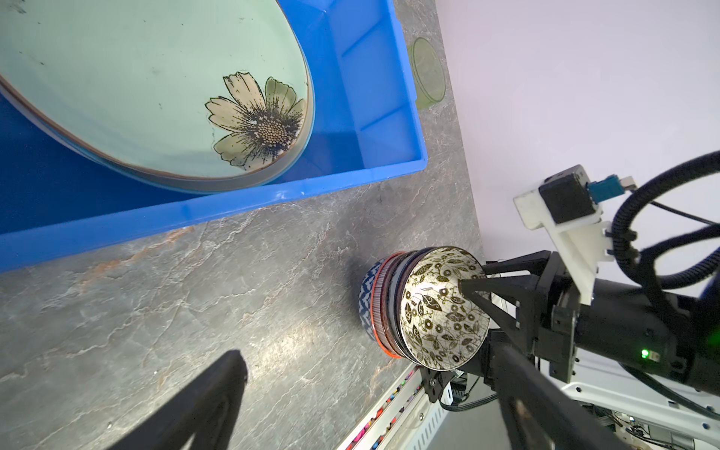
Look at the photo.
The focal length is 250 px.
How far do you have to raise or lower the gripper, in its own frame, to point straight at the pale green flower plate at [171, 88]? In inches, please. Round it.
up 3 inches
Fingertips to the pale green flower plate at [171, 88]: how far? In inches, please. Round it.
9 inches
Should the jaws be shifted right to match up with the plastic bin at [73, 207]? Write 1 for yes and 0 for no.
0
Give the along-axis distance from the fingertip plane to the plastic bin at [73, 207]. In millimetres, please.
94 millimetres
